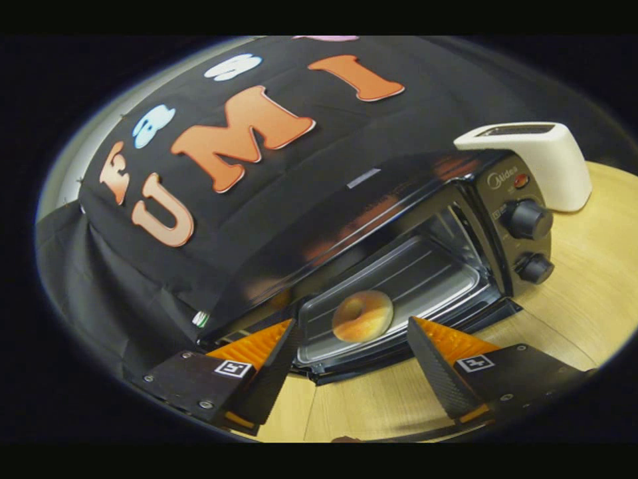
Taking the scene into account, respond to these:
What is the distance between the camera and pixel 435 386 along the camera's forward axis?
7.1cm

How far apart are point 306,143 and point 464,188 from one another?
1.411 feet

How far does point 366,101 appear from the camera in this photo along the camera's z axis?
0.395 m

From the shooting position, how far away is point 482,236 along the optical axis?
115 mm

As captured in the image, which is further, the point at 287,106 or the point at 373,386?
the point at 287,106

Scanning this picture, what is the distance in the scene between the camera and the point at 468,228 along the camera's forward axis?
0.398ft

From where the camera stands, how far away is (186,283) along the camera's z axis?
698 mm

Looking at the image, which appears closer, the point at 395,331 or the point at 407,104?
the point at 395,331

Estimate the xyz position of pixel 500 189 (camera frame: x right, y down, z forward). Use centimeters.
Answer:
(10.7, -3.6, 9.4)

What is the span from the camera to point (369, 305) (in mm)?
212

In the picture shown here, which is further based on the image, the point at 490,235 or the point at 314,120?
the point at 314,120

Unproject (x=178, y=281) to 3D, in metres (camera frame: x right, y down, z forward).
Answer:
(-0.547, 0.170, 0.696)

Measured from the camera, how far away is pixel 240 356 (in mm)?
92

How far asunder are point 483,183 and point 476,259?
79 millimetres

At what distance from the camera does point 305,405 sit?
9.90 inches

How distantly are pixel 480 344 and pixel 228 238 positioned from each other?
0.622m

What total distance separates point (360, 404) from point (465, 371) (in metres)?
0.230

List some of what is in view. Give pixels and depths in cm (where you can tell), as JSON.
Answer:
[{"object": "silver tray", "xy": [425, 273], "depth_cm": 21.6}, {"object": "round golden bagel-like food", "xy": [363, 315], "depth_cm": 20.6}, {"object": "black toaster oven", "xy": [504, 199], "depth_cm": 9.5}, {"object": "white slot toaster", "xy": [537, 159]}, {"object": "light wooden table", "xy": [597, 279]}]
